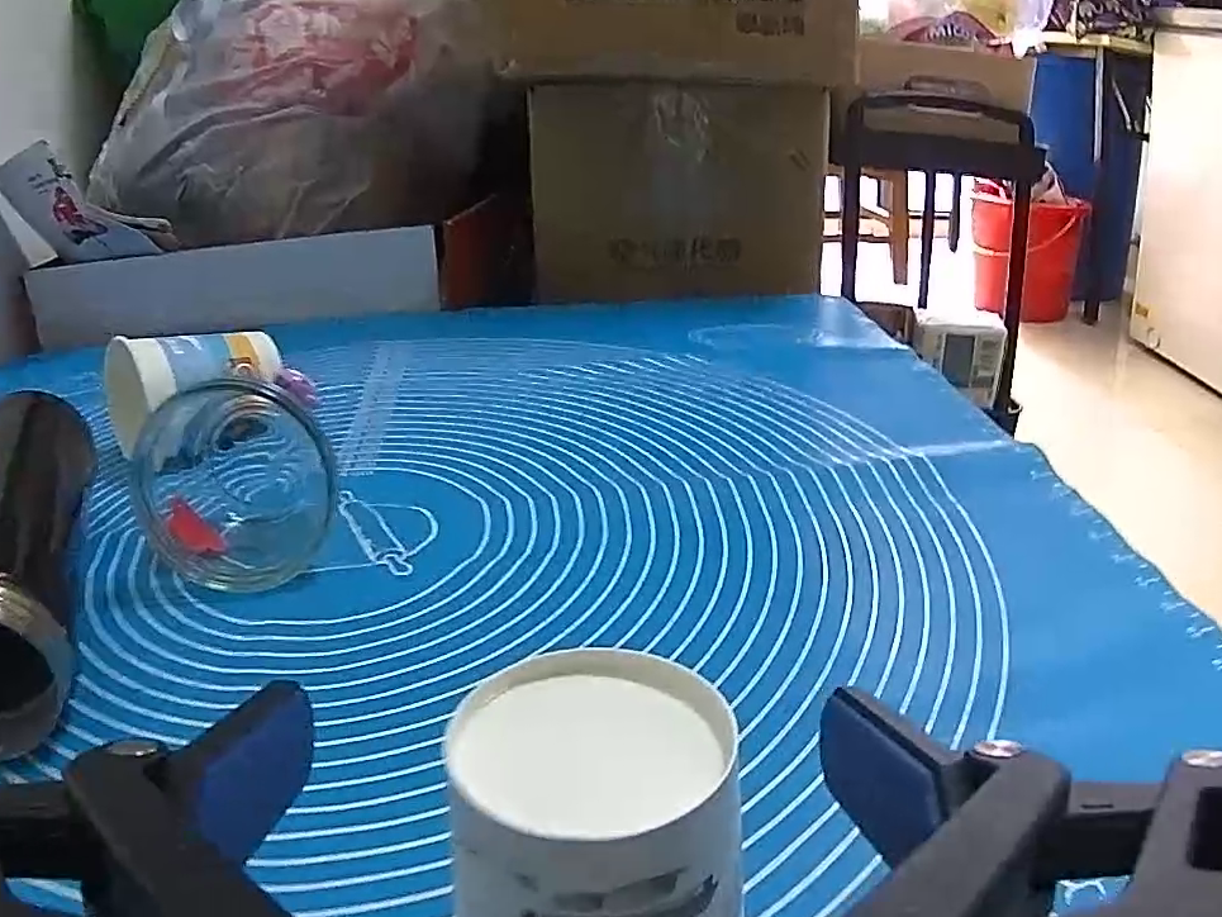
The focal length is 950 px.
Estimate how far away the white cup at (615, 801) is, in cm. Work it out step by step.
Actual size ≈ 4.8 cm
Opposite edges: (450, 806), (739, 798)
Size in the image = √((739 - 450)² + (806 - 798)²) = 289 px
Depth = focal length × actual size / size in the image = 950 × 4.8 / 289 = 15.8 cm
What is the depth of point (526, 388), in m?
0.542
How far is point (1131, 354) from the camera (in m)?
1.943
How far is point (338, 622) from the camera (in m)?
0.332
